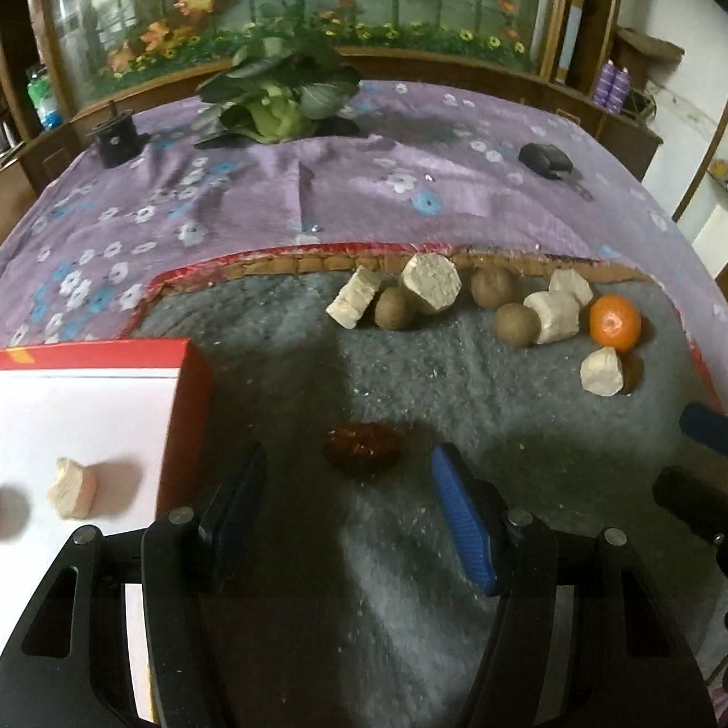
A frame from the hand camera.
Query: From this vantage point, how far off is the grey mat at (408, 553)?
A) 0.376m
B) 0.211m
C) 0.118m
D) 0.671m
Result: C
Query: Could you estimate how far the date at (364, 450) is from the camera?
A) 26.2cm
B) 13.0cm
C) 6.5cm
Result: B
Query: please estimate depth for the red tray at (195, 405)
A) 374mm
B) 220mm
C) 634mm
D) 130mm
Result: D
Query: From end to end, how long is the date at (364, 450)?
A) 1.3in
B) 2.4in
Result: A
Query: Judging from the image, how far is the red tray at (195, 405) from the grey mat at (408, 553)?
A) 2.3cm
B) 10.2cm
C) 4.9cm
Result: B
